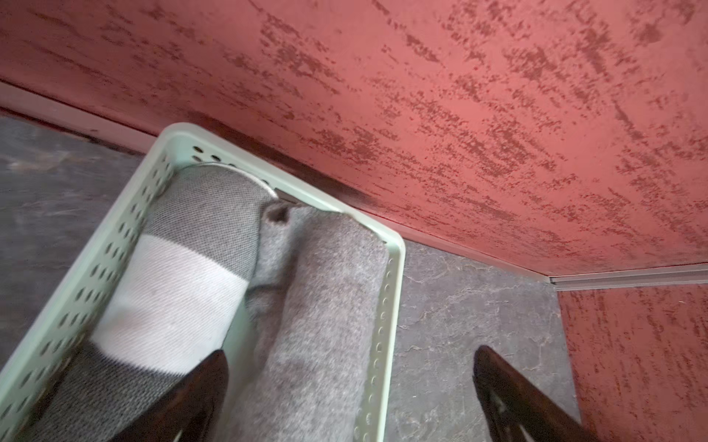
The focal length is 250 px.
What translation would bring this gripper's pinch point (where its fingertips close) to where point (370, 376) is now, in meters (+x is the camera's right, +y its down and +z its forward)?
(0.019, 0.097, 0.152)

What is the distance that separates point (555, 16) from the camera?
0.131 meters

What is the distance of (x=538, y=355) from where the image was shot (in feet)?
1.765

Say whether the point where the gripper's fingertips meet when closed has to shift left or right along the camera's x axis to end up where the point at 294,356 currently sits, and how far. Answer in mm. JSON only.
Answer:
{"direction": "left", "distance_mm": 44}

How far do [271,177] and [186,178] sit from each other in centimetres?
6.8

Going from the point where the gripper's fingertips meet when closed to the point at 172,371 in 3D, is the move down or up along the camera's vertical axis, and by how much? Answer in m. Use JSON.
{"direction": "down", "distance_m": 0.049}

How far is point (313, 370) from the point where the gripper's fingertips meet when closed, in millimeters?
117

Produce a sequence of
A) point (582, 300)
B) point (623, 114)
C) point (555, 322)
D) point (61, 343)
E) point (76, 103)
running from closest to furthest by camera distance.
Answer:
point (61, 343), point (623, 114), point (76, 103), point (555, 322), point (582, 300)

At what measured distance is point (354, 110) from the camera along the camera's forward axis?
208 millimetres

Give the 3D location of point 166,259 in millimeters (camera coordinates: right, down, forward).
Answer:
(-135, 28, 181)

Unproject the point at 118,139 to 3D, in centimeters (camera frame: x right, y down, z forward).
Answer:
(-22.9, -7.3, 24.3)

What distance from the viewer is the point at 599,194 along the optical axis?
0.284m

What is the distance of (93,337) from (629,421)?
94.2 centimetres

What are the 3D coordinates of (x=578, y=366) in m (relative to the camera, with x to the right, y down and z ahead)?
(0.588, 0.358, 0.639)

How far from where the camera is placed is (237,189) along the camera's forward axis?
0.221m

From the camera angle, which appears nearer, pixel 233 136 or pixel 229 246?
pixel 229 246

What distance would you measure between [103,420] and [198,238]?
11.1 cm

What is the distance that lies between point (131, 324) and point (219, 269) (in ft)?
0.198

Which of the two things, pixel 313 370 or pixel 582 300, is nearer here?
pixel 313 370

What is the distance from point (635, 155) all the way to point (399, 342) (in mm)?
318

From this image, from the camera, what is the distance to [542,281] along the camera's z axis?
0.632 meters

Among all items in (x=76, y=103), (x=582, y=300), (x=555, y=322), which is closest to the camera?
(x=76, y=103)

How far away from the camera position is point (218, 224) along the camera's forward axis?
20.6 centimetres

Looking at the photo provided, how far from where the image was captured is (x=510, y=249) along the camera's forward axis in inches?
19.87

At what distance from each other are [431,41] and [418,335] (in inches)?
14.06

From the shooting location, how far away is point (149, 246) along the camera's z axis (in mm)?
178

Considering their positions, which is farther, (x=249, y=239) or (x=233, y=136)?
(x=233, y=136)
